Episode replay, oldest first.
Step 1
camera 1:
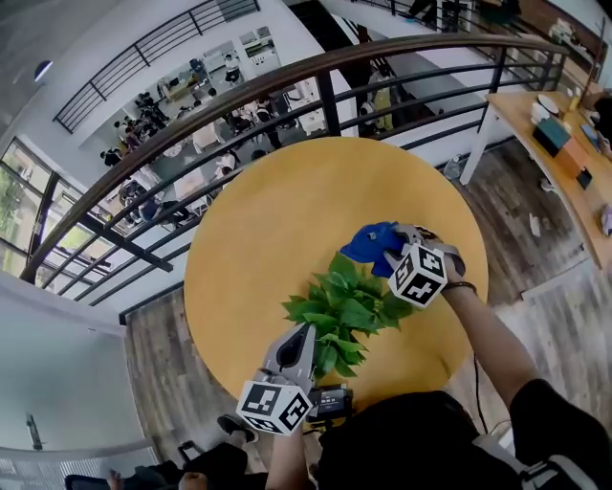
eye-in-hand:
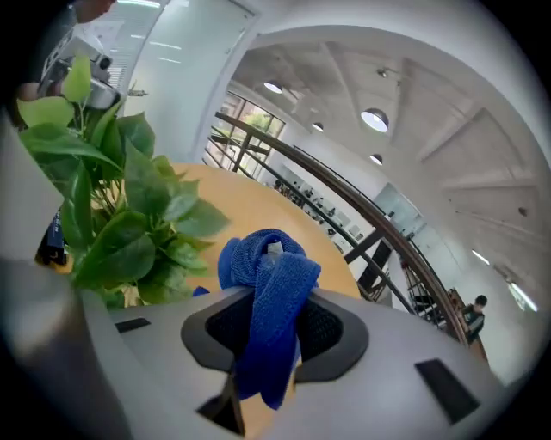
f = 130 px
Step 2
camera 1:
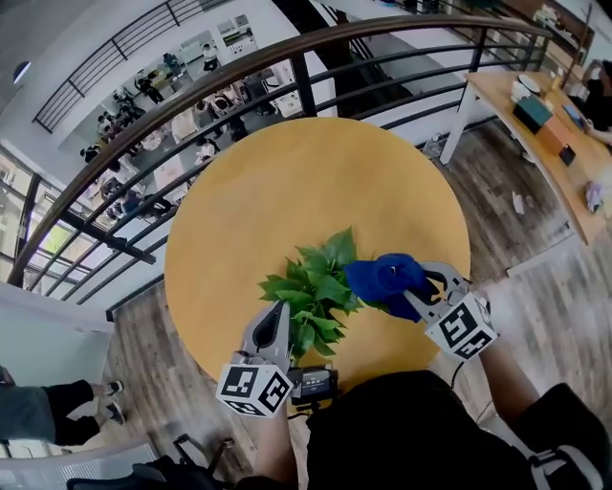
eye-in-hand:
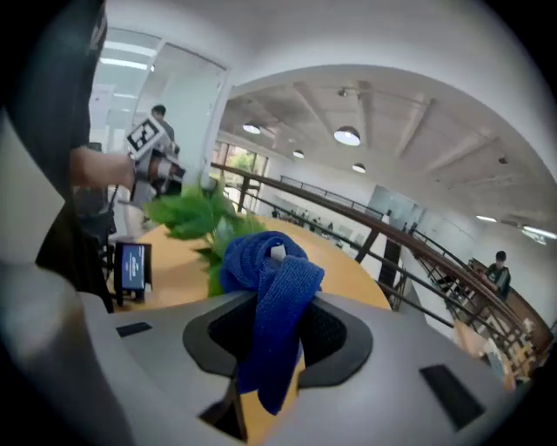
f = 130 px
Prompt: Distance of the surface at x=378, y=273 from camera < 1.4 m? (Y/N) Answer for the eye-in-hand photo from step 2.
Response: N.

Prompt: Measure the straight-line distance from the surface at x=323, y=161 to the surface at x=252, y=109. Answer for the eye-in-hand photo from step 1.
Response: 4.08 m.

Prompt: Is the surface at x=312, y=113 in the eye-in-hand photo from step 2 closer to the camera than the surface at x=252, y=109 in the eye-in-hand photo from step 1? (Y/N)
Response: Y.

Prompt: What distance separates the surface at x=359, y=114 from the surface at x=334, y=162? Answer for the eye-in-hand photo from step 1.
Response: 2.42 m.

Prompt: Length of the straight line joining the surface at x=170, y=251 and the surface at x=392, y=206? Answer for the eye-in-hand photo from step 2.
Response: 7.35 m.

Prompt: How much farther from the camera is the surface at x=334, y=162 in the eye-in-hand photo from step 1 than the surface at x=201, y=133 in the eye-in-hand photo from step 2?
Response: 4.28 m.

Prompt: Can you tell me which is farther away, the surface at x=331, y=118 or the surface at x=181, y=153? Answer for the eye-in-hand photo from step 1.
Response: The surface at x=331, y=118.

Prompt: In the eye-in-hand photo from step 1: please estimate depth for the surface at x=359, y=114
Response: 3.60 m.

